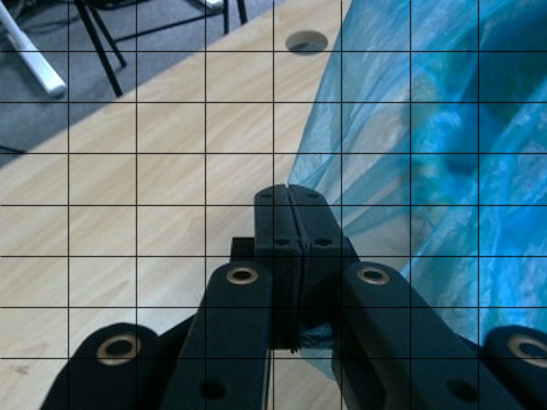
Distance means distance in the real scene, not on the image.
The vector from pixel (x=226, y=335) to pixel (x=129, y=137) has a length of 357 mm.
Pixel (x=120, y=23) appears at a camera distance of 1547 mm.
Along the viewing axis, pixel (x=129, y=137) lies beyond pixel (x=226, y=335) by 316 mm.
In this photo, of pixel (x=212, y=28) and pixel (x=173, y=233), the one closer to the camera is pixel (x=173, y=233).
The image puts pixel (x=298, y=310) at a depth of 84 mm.
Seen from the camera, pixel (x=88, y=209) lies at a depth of 328 mm.
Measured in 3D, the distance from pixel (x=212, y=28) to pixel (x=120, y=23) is 418 mm.
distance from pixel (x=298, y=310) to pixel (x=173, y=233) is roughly 244 mm
